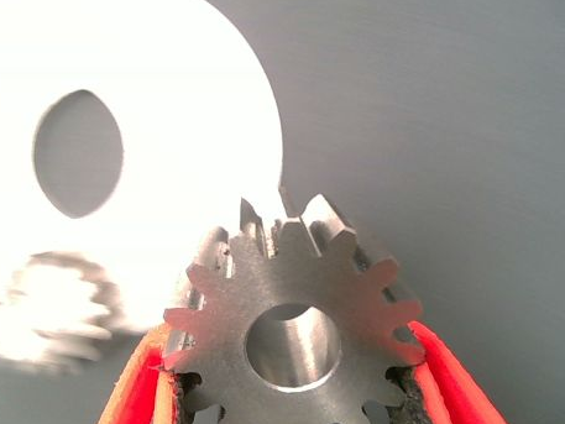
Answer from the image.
Q: Camera distance of the surface at <559, 205>?
A: 3.3 inches B: 6.9 inches C: 1.5 inches
A: B
Q: Please determine how far apart the surface at <454, 78> and the surface at <142, 362> are.
A: 5.8 inches B: 9.6 inches C: 16.1 inches D: 26.8 inches
A: A
Q: Let me check the distance from the surface at <559, 205> to the disc near <176, 99>.
A: 1.3 inches B: 2.7 inches C: 5.5 inches
A: C
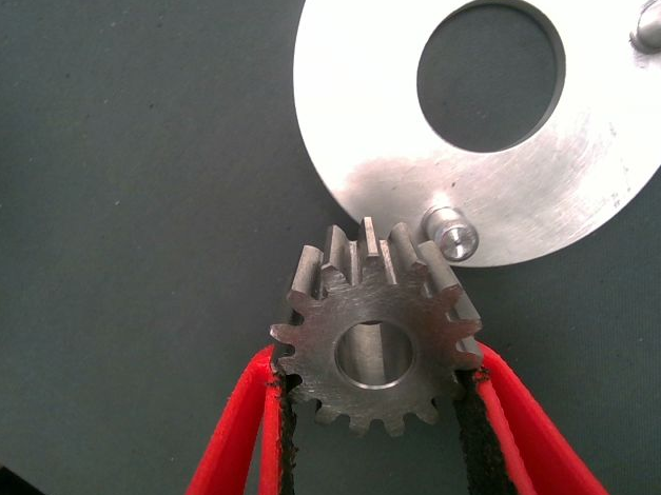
Q: Camera distance of the surface at <369, 38>?
A: 10.2 inches B: 3.0 inches C: 18.8 inches D: 5.5 inches
A: D
Q: Please determine how far apart the carrier pin near <449, 232> and the surface at <396, 239> are.
A: 2.2 inches B: 1.1 inches C: 4.6 inches
A: A
Q: Let me check the distance from the surface at <517, 121> to the surface at <369, 38>.
A: 0.4 inches B: 2.4 inches C: 0.7 inches D: 1.3 inches
A: B
